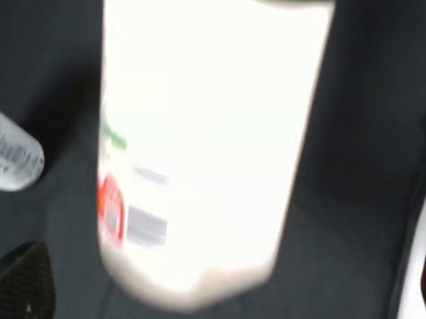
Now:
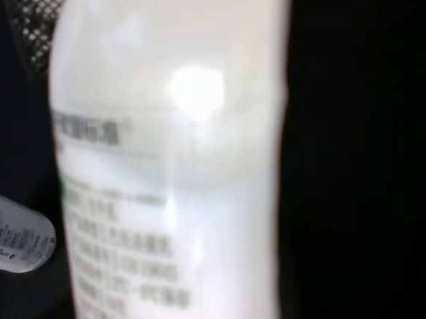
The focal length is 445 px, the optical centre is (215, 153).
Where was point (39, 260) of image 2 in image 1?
[28, 178]
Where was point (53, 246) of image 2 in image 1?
[41, 167]
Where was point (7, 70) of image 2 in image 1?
[0, 3]
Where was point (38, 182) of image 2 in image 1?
[27, 110]
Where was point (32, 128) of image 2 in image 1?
[23, 59]
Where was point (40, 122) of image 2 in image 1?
[30, 54]
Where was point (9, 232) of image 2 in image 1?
[5, 143]
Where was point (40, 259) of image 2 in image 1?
[29, 177]
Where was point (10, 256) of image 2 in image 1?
[4, 168]
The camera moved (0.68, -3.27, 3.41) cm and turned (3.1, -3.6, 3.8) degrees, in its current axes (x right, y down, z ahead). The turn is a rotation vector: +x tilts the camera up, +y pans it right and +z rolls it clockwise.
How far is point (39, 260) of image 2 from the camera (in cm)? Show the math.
Same point in image 1: (28, 178)
Lens distortion: small
Corrected for the turn = (28, 178) rotated by (-3.1, 3.6, -3.8) degrees = (62, 213)
Parallax in y = 213 - 260 = -47 px
Pixels from centre = 213 - 153 = 60 px
Depth = (focal length · move down - pixels from centre · move ahead) / parallax = (445 · (-3.27) - 60 · 3.41) / (-47) = (-1455.15 - 204.6) / (-47) = -1659.75 / (-47) = 35.3 cm
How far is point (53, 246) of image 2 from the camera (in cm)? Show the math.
Same point in image 1: (41, 167)
Lens distortion: small
Corrected for the turn = (41, 167) rotated by (-3.1, 3.6, -3.8) degrees = (74, 201)
Parallax in y = 201 - 246 = -45 px
Pixels from centre = 201 - 153 = 48 px
Depth = (focal length · move down - pixels from centre · move ahead) / parallax = (445 · (-3.27) - 48 · 3.41) / (-45) = (-1455.15 - 163.68) / (-45) = -1618.83 / (-45) = 36.0 cm
